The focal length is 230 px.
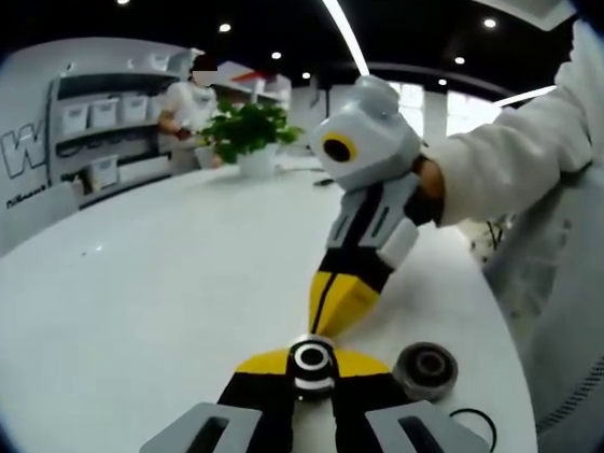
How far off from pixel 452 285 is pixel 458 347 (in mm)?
91

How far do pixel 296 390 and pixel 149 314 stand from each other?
0.492 ft

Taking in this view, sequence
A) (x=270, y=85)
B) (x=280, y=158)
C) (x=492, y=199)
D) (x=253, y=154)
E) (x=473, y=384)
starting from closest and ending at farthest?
(x=473, y=384) → (x=492, y=199) → (x=253, y=154) → (x=280, y=158) → (x=270, y=85)

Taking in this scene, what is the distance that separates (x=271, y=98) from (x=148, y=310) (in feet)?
14.236

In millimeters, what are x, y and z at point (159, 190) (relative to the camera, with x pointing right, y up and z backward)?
(-519, 139, -718)

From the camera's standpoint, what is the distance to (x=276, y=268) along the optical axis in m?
0.242

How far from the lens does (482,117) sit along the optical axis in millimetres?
3600

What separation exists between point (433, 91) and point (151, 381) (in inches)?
230.47

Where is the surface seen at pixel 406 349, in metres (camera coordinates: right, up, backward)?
(0.066, -0.076, -0.118)

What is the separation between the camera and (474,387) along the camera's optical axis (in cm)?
9.0

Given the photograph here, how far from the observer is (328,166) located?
18.6 centimetres

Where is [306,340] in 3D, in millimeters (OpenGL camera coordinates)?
(2, -65, -120)

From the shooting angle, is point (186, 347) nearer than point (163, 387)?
No

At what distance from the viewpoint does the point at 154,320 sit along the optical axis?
0.514 feet

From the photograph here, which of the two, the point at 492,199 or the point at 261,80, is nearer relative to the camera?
the point at 492,199

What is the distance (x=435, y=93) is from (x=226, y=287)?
226.32 inches

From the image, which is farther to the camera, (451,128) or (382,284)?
(451,128)

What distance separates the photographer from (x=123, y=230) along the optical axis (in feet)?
1.181

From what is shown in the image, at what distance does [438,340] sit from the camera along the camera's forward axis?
0.137 metres

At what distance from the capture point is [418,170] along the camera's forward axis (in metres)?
0.165

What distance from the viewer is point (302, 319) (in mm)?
171

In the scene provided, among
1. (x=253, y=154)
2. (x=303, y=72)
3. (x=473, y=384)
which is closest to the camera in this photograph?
(x=473, y=384)

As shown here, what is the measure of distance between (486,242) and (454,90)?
4.023 meters
